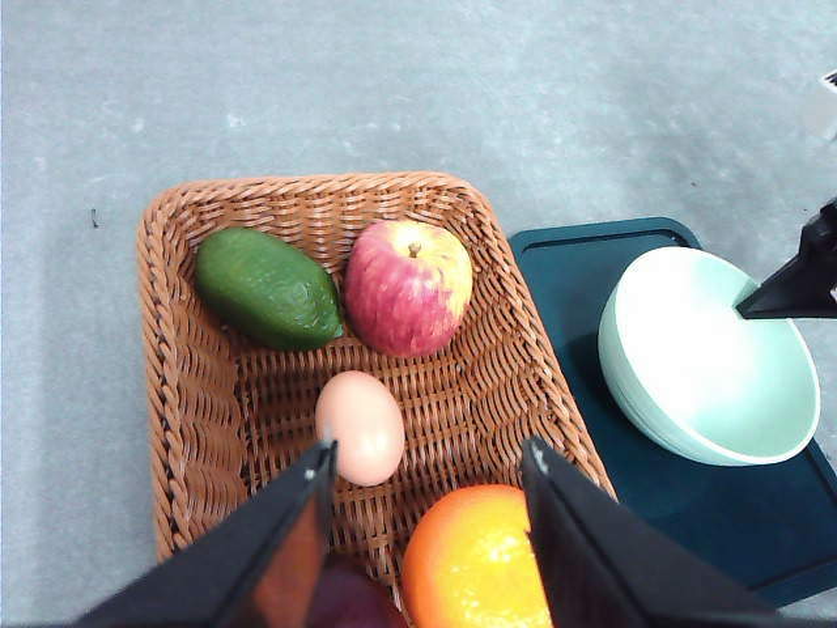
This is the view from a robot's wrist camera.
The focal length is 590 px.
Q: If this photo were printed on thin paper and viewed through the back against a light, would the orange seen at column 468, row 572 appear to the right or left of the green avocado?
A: Left.
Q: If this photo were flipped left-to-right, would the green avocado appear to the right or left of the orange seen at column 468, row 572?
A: Right.
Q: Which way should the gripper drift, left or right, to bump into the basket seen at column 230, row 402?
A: Left.
